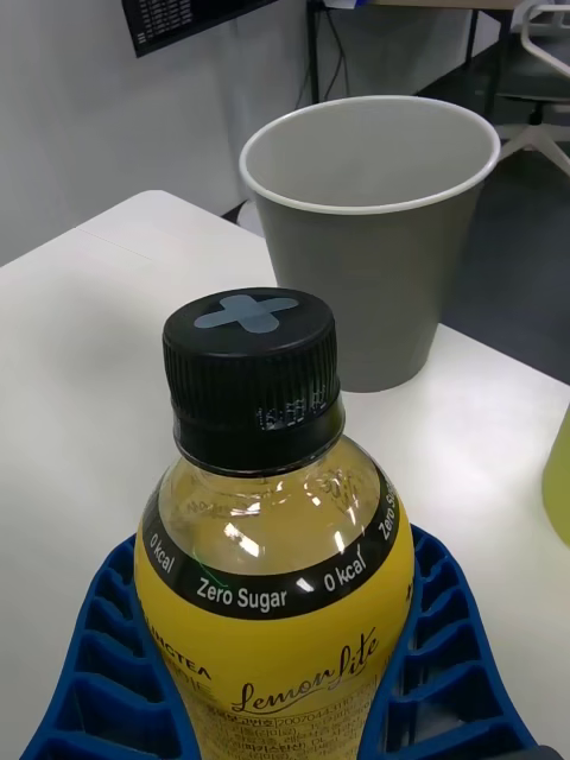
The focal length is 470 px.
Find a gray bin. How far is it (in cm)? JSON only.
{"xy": [379, 211], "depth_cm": 31.4}
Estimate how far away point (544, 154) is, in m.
2.06
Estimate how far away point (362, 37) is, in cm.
221.0
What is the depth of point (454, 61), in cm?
290.9
